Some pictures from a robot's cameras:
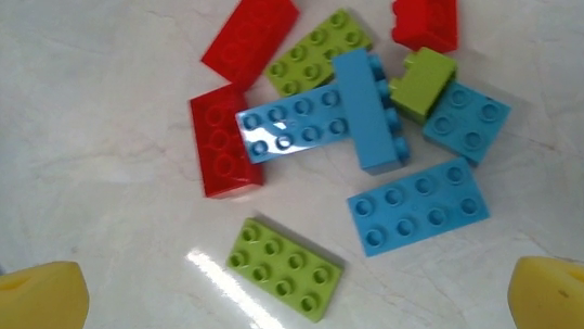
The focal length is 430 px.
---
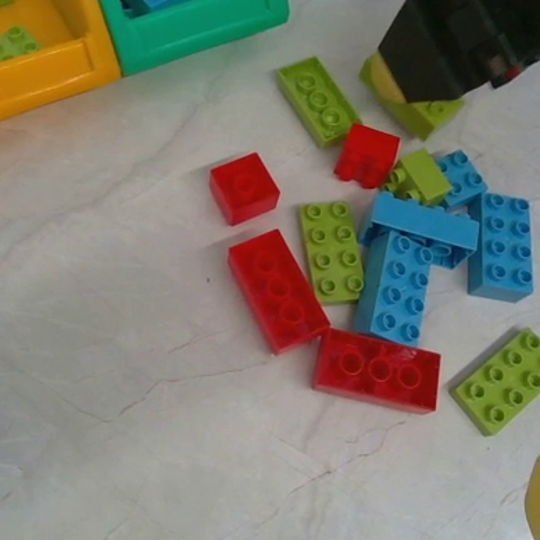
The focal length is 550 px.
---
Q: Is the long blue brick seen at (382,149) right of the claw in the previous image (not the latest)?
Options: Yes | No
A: Yes
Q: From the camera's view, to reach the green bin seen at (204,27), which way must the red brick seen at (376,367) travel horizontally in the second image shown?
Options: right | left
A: left
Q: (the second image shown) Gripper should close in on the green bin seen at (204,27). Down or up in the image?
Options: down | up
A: up
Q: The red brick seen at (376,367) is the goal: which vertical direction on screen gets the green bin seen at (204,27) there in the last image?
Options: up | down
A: down
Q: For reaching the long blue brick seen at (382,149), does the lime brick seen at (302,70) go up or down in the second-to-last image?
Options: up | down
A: down
